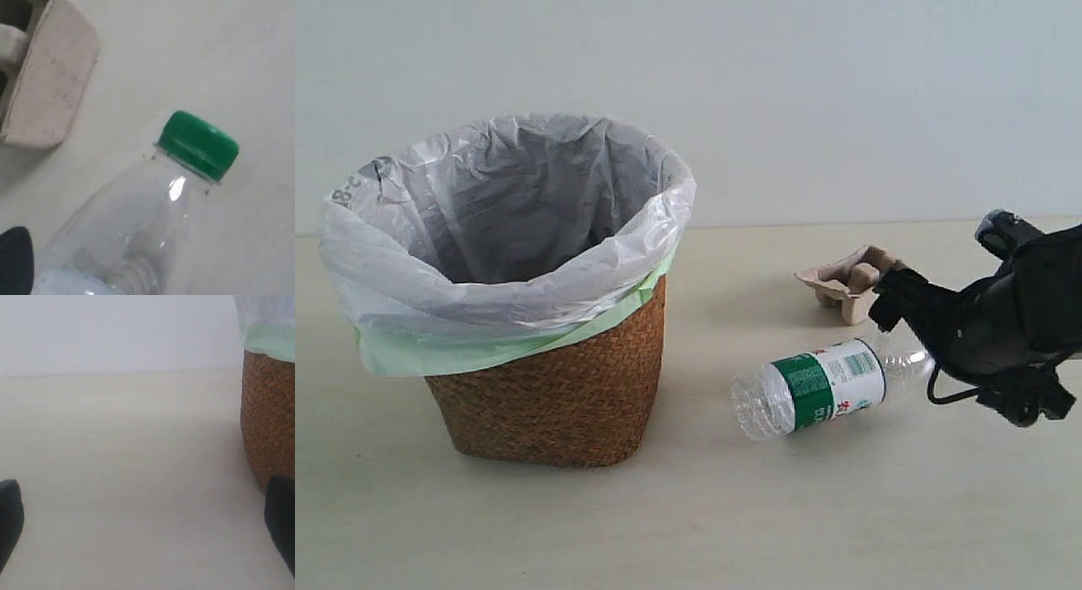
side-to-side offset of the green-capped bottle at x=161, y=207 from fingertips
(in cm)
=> Left: 0.5 cm.
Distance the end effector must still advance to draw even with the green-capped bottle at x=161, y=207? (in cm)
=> 5.7 cm.
